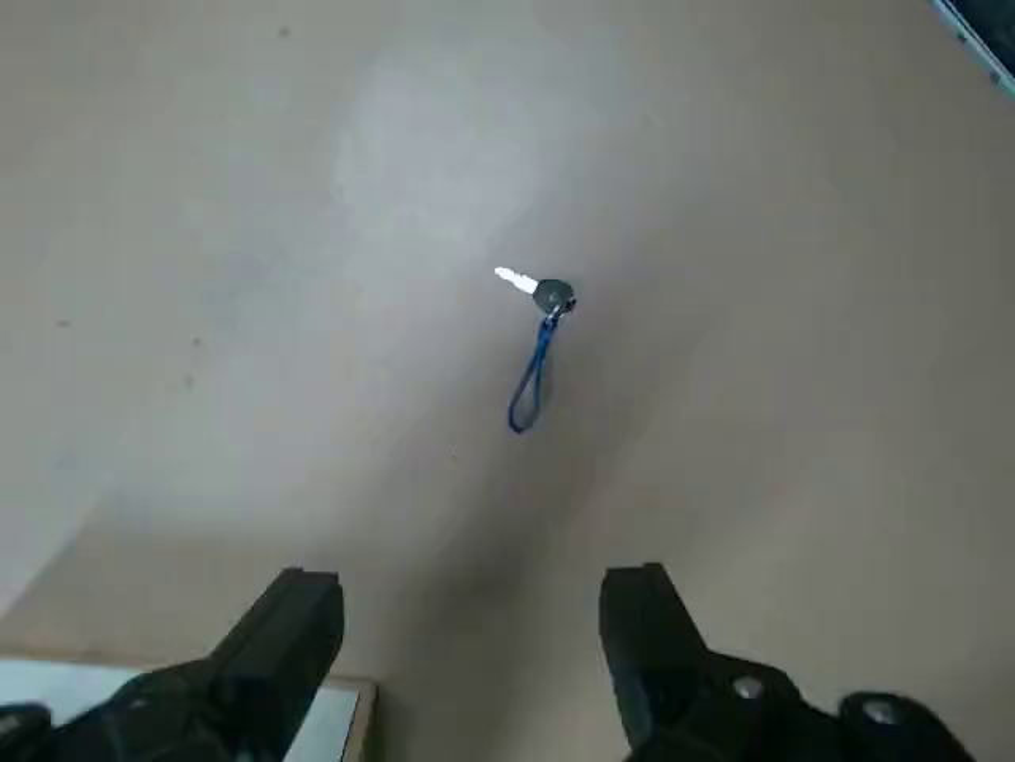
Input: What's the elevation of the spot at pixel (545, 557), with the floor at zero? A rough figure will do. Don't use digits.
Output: Zero millimetres.
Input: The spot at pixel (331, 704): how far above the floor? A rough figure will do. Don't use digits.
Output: Thirty-eight millimetres.
